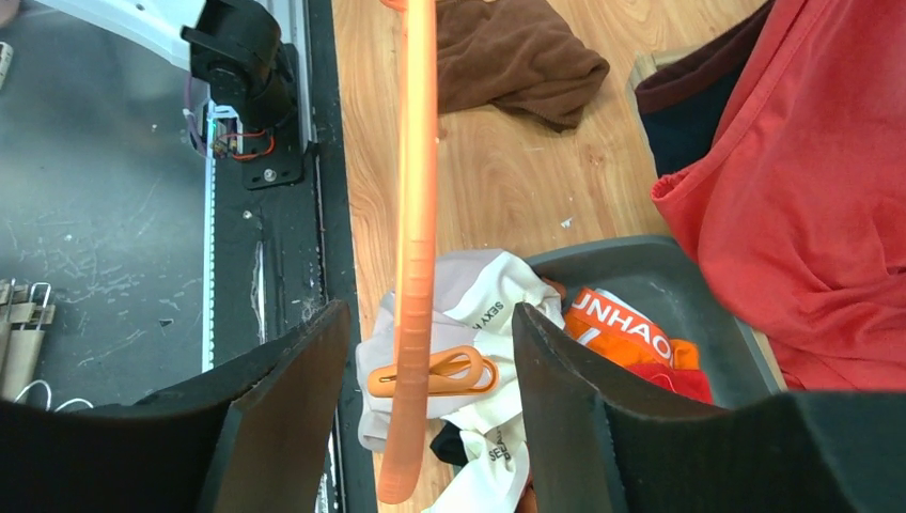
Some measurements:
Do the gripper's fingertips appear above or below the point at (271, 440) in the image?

Above

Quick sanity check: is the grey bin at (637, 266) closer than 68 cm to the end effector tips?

Yes

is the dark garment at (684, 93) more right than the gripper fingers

Yes

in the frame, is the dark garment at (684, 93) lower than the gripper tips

No

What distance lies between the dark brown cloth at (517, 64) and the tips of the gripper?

Approx. 41.3 cm

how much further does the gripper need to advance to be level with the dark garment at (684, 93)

Approx. 18.7 cm

